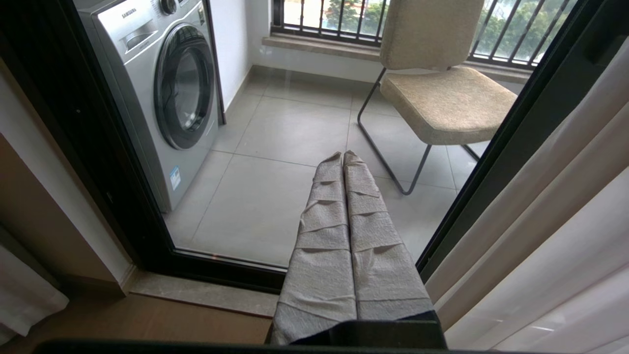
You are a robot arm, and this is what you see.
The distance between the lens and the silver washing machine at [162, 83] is 104.8 centimetres.
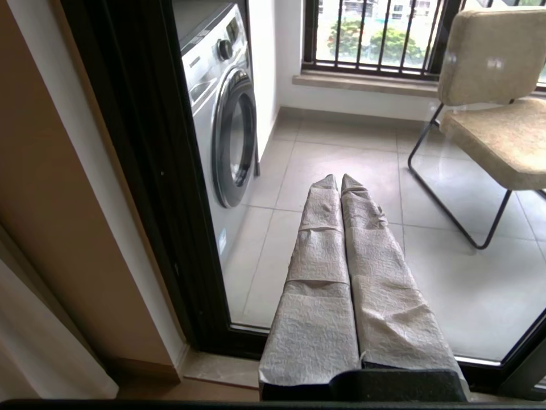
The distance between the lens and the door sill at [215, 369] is 115.5 centimetres.
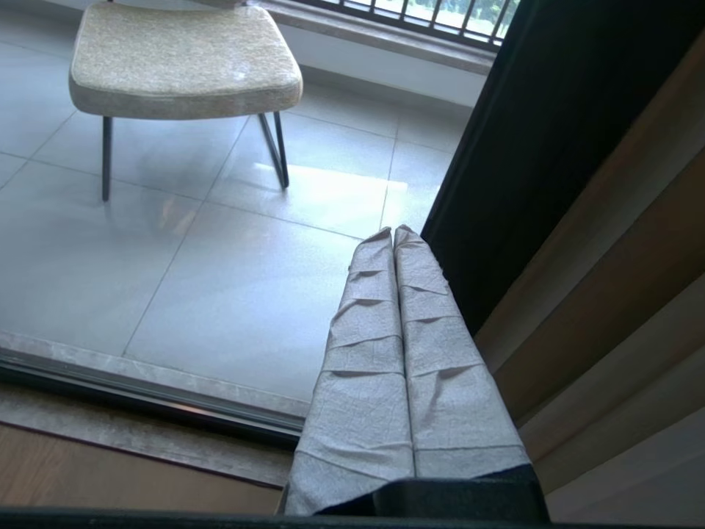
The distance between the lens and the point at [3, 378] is 111.9 centimetres.
